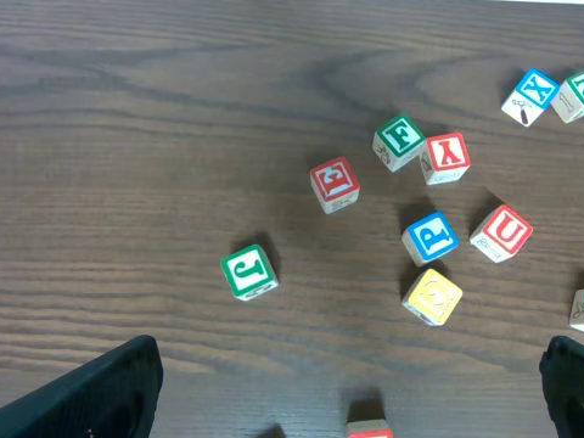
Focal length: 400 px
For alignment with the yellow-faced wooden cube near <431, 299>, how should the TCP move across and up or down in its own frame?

0.060m to the right, 0.104m down

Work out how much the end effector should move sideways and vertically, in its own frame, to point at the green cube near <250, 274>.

0.070m to the left, 0.087m down

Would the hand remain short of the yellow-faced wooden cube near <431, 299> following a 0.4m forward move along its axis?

No

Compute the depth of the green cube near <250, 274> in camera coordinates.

About 0.282m

